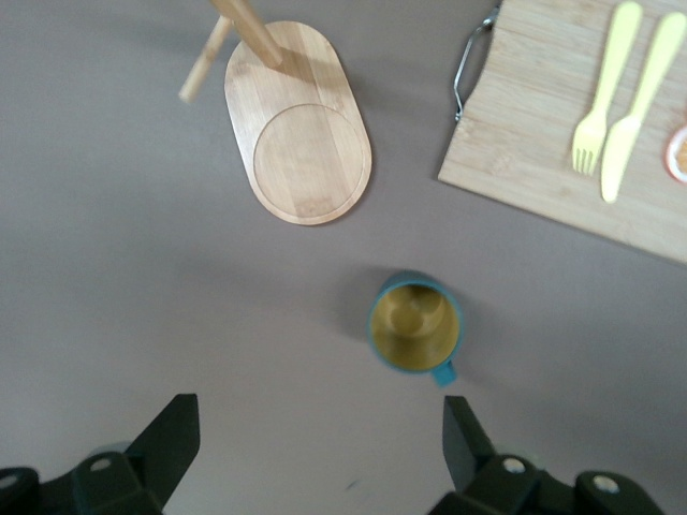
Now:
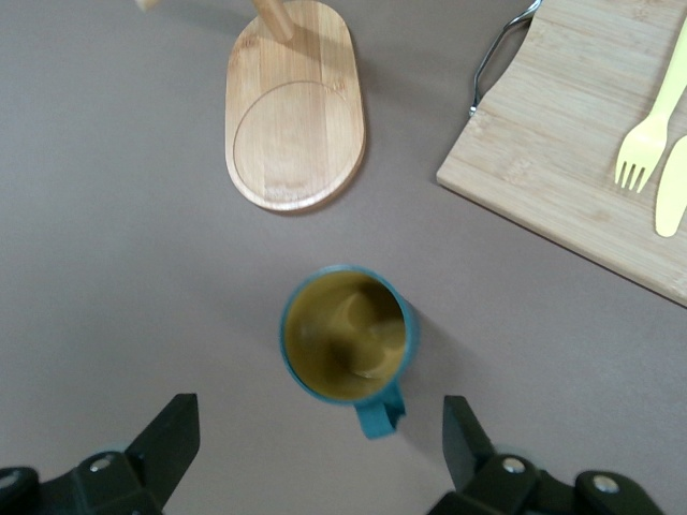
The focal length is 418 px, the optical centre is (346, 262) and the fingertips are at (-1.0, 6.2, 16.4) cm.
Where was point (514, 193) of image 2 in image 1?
[501, 184]
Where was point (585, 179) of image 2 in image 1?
[551, 165]
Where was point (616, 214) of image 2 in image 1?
[575, 188]
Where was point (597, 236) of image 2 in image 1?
[563, 207]
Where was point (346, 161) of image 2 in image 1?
[360, 174]
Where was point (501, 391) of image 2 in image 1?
[512, 325]
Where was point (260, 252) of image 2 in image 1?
[304, 261]
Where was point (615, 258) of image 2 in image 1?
[577, 221]
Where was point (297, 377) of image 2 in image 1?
[384, 359]
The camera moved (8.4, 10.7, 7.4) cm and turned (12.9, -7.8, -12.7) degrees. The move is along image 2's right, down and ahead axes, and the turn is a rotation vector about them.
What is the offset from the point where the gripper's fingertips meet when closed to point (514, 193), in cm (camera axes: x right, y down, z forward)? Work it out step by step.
In image 1: (501, 184)
Lens distortion: small
With the camera's turn undone = (501, 184) rotated by (-12.9, 7.8, 12.7) degrees = (572, 321)
Shift in y = 321 − 193 = 128 px
Pixels from centre = 321 − 262 = 59 px
Depth = (focal length × move down − pixels from centre × move ahead) ÷ shift = (418 × 10.7 − 59 × 7.4) ÷ 128 = (4472.6 − 436.6) ÷ 128 = 4036 ÷ 128 = 31.5 cm
Right of the camera = (x − centre x) × depth ÷ focal length = (514 − 346) × 31.5 ÷ 418 = 12.7 cm
Down from the camera = (y − centre y) × depth ÷ focal length = (193 − 262) × 31.5 ÷ 418 = -5.2 cm
Offset = (right, down, depth) − fingertips = (12.7, -5.2, 31.5) − (-1.0, 6.2, 16.4) = (13.7, -11.4, 15.1) cm
Between the fingers? no
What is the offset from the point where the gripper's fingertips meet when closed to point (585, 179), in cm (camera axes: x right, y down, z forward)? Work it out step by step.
In image 1: (551, 165)
Lens distortion: small
With the camera's turn undone = (551, 165) rotated by (-12.9, 7.8, 12.7) degrees = (630, 313)
Shift in y = 313 − 179 = 134 px
Pixels from centre = 313 − 262 = 51 px
Depth = (focal length × move down − pixels from centre × move ahead) ÷ shift = (418 × 10.7 − 51 × 7.4) ÷ 134 = (4472.6 − 377.4) ÷ 134 = 4095.2 ÷ 134 = 30.6 cm
Right of the camera ≈ 17.7 cm
Down from the camera ≈ -6.1 cm
Offset = (right, down, depth) − fingertips = (17.7, -6.1, 30.6) − (-1.0, 6.2, 16.4) = (18.7, -12.3, 14.2) cm
Between the fingers? no
